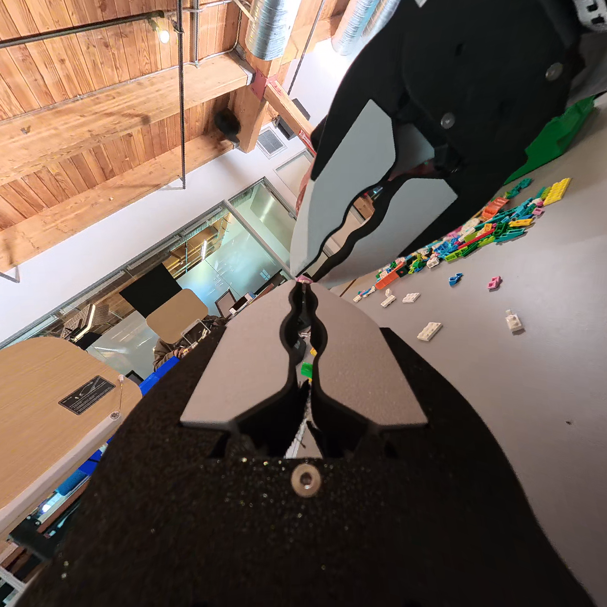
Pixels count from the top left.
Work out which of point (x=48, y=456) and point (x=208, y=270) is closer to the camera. Point (x=48, y=456).
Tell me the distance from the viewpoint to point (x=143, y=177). It's 3.75 m away.
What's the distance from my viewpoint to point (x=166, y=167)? About 3.91 m from the camera.
